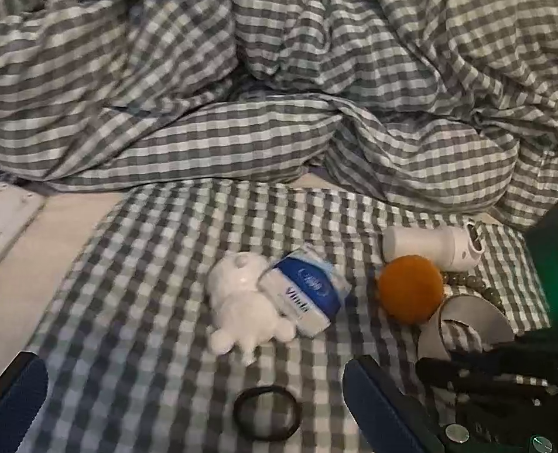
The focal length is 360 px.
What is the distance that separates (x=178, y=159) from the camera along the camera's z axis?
1.095 feet

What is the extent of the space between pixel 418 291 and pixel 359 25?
10.65 inches

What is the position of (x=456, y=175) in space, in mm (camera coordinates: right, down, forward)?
(209, -61, 381)

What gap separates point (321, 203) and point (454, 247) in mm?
138

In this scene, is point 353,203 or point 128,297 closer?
point 128,297

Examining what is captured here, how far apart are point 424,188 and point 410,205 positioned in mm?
32

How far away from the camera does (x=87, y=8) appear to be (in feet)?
0.732

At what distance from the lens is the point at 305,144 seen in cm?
35.5

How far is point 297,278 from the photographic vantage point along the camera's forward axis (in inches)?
9.16

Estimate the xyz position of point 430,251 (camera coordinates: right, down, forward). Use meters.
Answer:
(0.139, 0.020, 0.309)

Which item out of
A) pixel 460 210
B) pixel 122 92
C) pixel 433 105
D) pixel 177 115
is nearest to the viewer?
pixel 122 92

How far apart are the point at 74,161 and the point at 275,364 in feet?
0.827

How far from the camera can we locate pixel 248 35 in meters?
0.332

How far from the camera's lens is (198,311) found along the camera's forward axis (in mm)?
250

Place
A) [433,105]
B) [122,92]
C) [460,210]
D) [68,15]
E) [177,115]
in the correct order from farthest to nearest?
[460,210] → [433,105] → [177,115] → [122,92] → [68,15]

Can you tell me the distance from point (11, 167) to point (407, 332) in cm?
37.3

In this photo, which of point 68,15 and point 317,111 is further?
point 317,111

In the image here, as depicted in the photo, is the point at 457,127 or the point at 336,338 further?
the point at 457,127

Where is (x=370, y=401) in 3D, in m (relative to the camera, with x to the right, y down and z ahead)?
(0.030, 0.051, 0.097)

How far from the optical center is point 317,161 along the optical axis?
42.5 centimetres

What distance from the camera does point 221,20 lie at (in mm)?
306

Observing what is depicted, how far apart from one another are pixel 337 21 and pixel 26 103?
30.7 centimetres

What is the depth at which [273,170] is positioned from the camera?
0.364m
